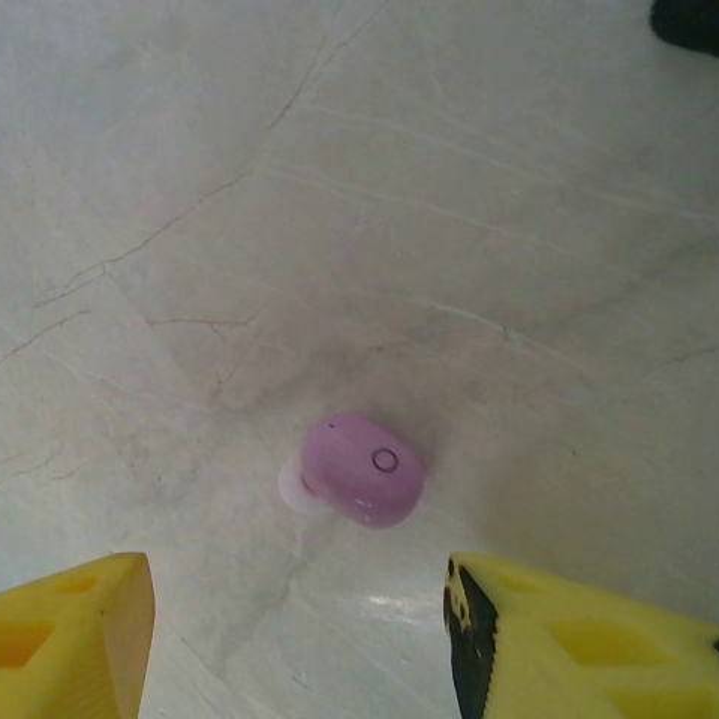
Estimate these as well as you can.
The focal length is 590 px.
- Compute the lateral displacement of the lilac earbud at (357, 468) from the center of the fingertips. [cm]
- It's 1.0 centimeters right.
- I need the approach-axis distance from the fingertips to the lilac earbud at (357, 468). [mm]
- Close to 13 millimeters.
